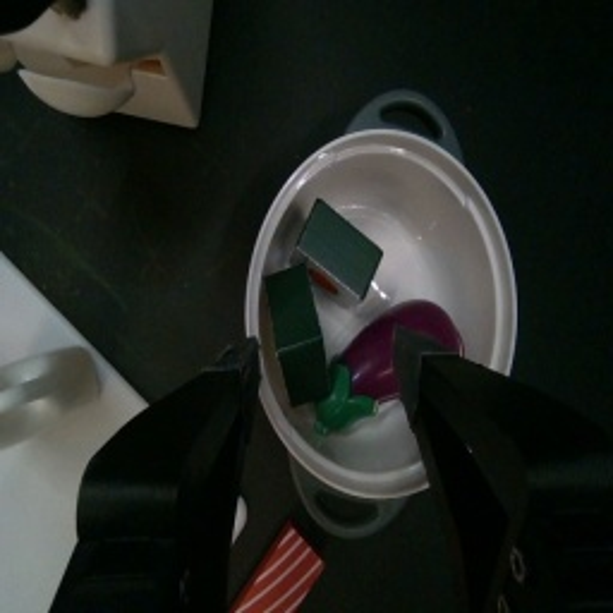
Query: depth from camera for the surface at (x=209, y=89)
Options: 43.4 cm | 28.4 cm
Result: 28.4 cm
